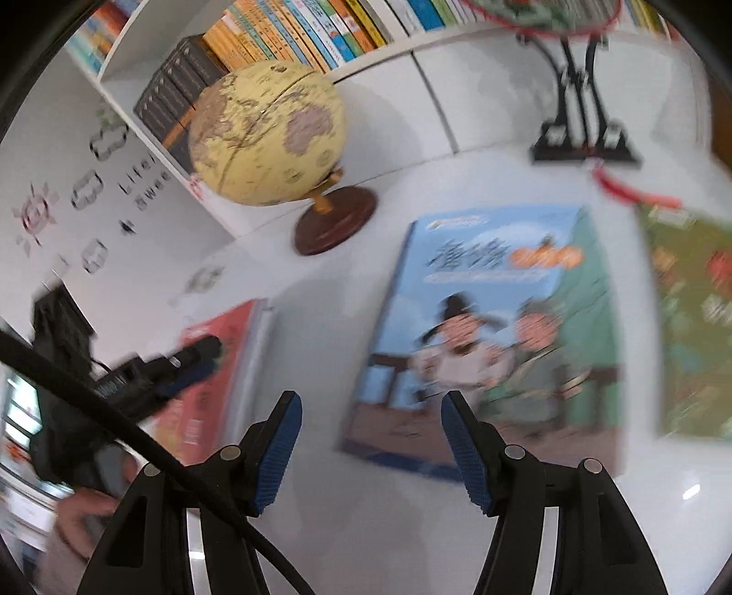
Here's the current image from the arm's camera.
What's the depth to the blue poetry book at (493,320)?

It's roughly 170 millimeters from the lens.

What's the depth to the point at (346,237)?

It's roughly 336 millimeters from the lens.

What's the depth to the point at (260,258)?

It's roughly 441 millimeters from the lens.

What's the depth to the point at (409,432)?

It's roughly 157 millimeters from the lens.

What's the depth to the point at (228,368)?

It's roughly 244 millimeters from the lens.

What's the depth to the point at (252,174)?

It's roughly 229 millimeters from the lens.

